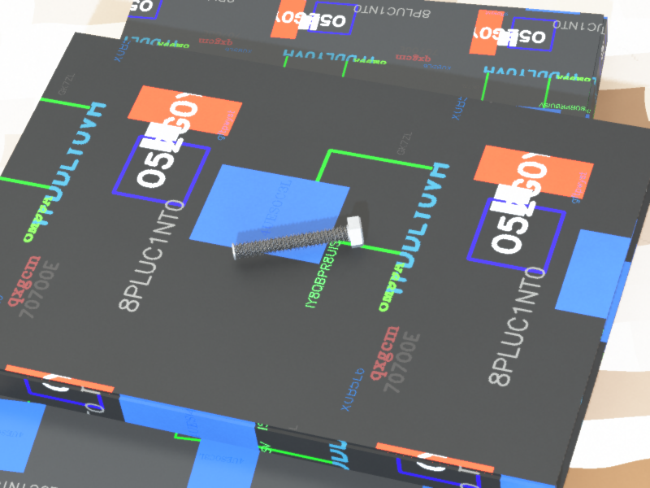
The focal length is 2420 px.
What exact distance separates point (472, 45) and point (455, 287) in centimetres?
10.2

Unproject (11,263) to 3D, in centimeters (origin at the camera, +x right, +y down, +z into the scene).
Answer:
(-8.7, 0.6, 67.1)

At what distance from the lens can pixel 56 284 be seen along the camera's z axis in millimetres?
665

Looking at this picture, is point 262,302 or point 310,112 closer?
point 262,302

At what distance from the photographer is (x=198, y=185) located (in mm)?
683

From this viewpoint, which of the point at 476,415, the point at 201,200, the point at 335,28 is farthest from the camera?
the point at 335,28

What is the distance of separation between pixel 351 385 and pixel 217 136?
0.099m

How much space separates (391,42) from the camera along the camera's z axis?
2.384ft

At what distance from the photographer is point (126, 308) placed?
65.7 cm

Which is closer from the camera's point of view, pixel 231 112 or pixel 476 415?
pixel 476 415

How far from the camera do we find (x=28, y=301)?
66.2 cm

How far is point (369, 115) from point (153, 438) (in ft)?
0.386

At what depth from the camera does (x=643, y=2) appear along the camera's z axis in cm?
74.3

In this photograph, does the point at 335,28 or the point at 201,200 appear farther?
the point at 335,28

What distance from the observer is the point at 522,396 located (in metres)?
0.626

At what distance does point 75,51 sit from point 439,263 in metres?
0.139

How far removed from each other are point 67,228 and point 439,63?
0.124 metres

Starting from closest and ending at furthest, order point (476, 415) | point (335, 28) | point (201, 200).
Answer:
1. point (476, 415)
2. point (201, 200)
3. point (335, 28)

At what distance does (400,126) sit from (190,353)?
0.096 m

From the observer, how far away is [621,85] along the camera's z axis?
0.722 m

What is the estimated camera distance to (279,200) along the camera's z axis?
676mm

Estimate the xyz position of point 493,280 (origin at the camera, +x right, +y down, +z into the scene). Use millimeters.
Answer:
(45, 10, 651)

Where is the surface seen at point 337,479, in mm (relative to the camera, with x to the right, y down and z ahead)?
(3, 61, 629)
